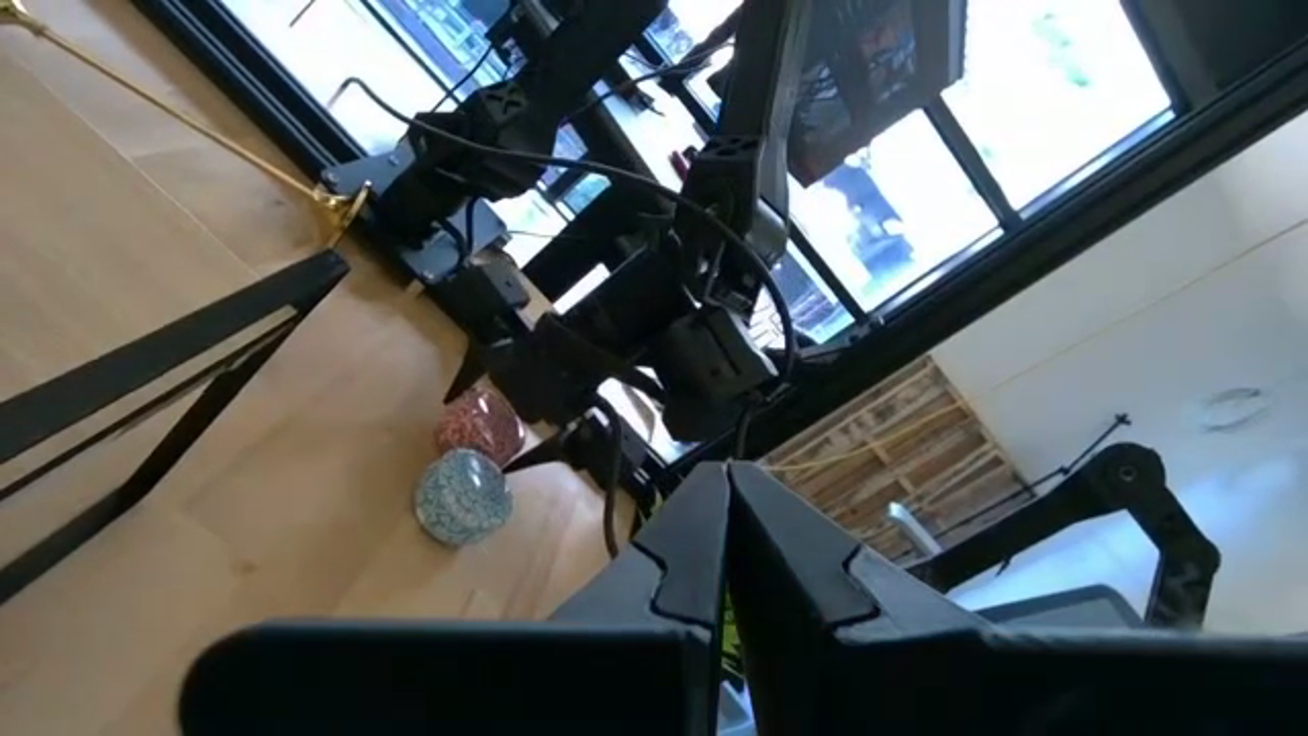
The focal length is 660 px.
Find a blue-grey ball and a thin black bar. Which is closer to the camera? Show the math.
Blue-grey ball: pixel (460, 497), depth ~ 43.0 cm
Thin black bar: pixel (84, 391), depth ~ 15.1 cm
Depths: 15.1 < 43.0
Answer: thin black bar
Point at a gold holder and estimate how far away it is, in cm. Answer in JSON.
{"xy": [338, 205], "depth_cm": 53.0}
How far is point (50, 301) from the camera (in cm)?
18.9
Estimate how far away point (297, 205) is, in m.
0.529
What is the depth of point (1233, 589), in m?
2.588
